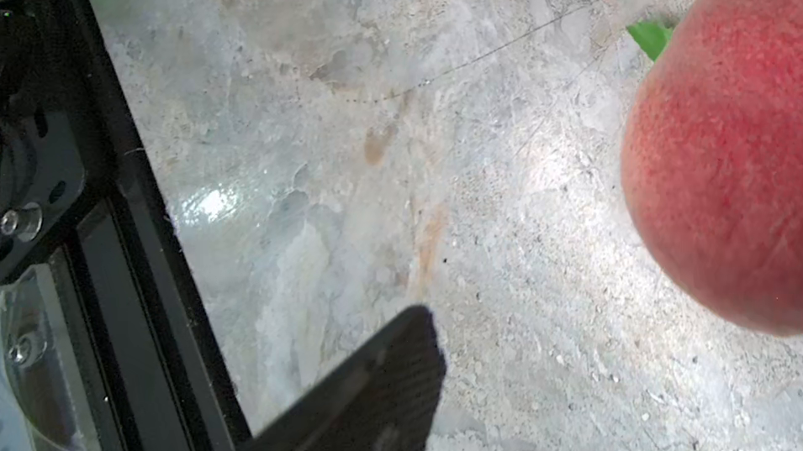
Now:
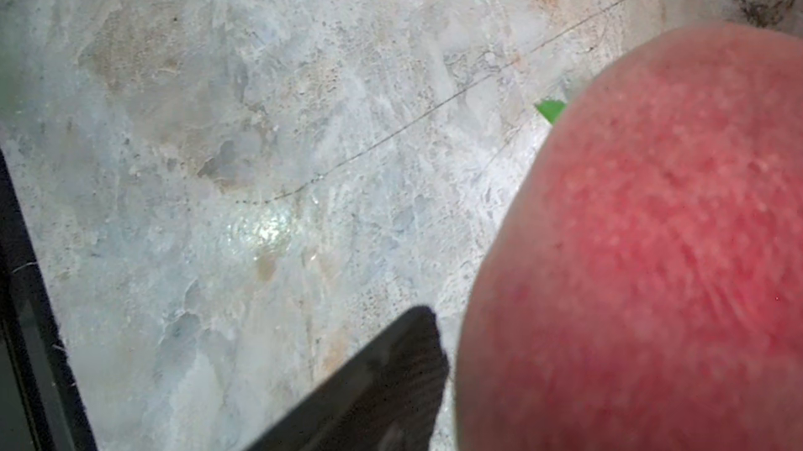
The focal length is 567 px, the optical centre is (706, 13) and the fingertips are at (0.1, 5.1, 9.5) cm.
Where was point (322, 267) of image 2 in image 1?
[426, 154]
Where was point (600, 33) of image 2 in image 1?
out of view
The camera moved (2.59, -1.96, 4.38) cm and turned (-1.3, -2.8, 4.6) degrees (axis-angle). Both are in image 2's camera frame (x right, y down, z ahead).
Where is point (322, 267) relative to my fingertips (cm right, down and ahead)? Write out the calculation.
Same point in image 1: (426, 154)
Lens distortion: small
Without the rotation = (426, 154) rotated by (1.3, 2.8, -4.6) degrees = (472, 158)
Shift in x = 472 - 322 = 150 px
Pixels from centre = 472 - 706 = -234 px
Depth = (focal length × move right - pixels from centre × move ahead) / shift = (567 × 2.59 - (-234) × 4.38) / 150 = (1468.53 - (-1024.92)) / 150 = 2493.45 / 150 = 16.6 cm
Right of the camera ≈ -11.3 cm
Down from the camera ≈ 7.0 cm
From the fingertips = (right, down, depth) - fingertips = (-11.3, 7.0, 16.6) - (0.1, 5.1, 9.5) = (-11.4, 1.9, 7.1) cm
Between the fingers? no
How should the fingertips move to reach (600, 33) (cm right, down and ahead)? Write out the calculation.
Same point in image 1: out of view, so can't triangulate
Depth ≈ 14.5 cm
Right of the camera = (x - centre x) × depth / focal length = (600 - 706) × 14.5 / 567 = -2.7 cm
Down from the camera = (y - centre y) × depth / focal length = (33 - 13) × 14.5 / 567 = 0.5 cm
From the fingertips = (right, down, depth) - fingertips = (-2.7, 0.5, 14.5) - (0.1, 5.1, 9.5) = (-2.8, -4.6, 5.0) cm
Between the fingers? no
